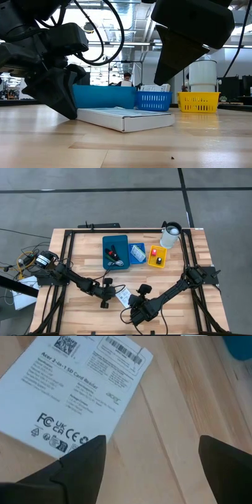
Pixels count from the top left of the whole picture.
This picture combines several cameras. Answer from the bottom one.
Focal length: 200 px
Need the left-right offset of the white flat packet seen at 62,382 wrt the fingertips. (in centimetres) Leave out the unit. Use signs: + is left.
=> 6
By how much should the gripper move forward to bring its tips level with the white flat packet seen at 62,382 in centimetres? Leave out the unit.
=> 5
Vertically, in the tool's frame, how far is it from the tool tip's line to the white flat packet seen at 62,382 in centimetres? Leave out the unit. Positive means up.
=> 2
